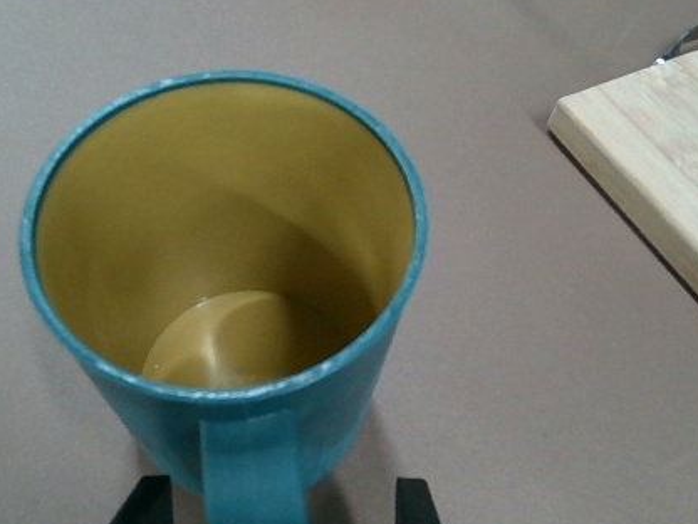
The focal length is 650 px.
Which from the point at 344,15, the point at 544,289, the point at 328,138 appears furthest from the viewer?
the point at 344,15

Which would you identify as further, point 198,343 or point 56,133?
point 56,133

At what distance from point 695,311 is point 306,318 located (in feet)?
0.47

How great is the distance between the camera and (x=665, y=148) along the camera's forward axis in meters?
0.27

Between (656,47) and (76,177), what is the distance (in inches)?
11.78

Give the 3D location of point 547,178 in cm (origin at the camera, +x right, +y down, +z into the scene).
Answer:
(8.3, -3.5, 27.7)

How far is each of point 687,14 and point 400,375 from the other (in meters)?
0.27

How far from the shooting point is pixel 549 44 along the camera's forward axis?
328 mm

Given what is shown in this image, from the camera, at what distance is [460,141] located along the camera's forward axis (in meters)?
0.28

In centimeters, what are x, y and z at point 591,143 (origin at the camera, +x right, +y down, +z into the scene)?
(9.9, -4.8, 27.2)

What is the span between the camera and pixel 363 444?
0.21m

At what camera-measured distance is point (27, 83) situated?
0.29 m

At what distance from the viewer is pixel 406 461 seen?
205 mm

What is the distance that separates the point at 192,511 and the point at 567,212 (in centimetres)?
18.2

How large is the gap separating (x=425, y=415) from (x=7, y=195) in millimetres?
181

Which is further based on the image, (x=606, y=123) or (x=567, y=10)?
(x=567, y=10)

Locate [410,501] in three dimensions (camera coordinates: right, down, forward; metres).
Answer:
(0.013, 0.053, 0.141)

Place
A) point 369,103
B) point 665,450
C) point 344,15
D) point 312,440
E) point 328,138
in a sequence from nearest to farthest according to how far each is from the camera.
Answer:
point 312,440
point 328,138
point 665,450
point 369,103
point 344,15

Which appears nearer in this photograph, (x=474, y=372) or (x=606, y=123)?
(x=474, y=372)

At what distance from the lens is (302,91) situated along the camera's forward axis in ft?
0.50

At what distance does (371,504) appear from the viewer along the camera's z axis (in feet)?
0.64

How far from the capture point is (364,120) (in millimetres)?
149

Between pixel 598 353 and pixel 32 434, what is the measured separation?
0.19m
